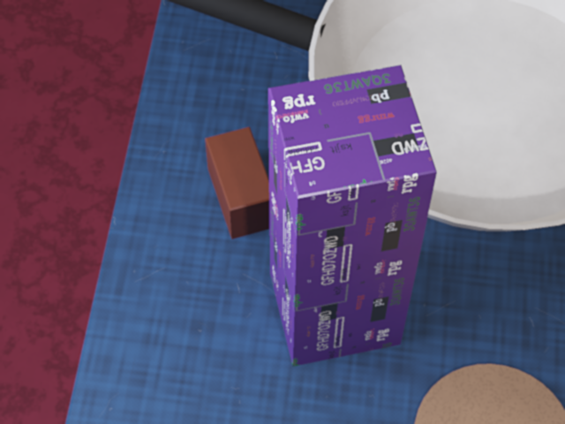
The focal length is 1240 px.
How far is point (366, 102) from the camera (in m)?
0.596
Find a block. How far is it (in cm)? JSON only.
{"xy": [239, 181], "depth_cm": 76.1}
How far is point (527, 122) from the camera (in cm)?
82.5
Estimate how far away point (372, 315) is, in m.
0.702
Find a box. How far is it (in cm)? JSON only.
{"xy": [346, 210], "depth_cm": 58.9}
